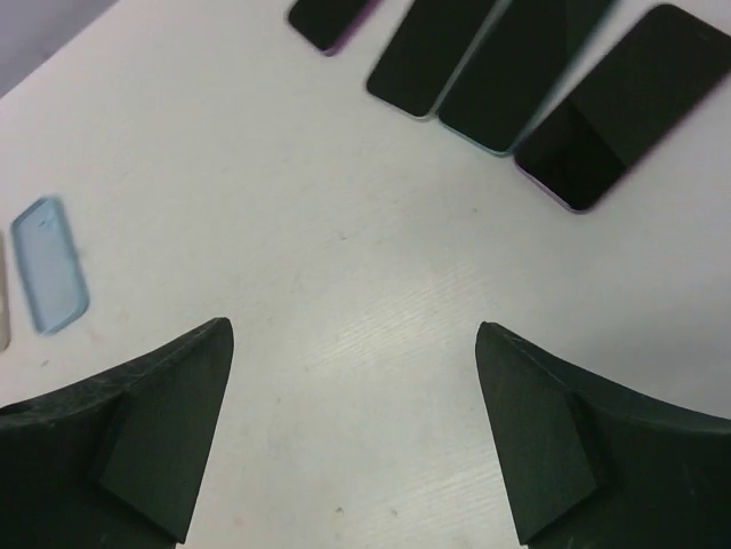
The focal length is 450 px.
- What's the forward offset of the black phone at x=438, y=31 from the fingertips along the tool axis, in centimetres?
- 29.2 centimetres
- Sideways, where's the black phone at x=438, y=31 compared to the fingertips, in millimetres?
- 62 millimetres to the right
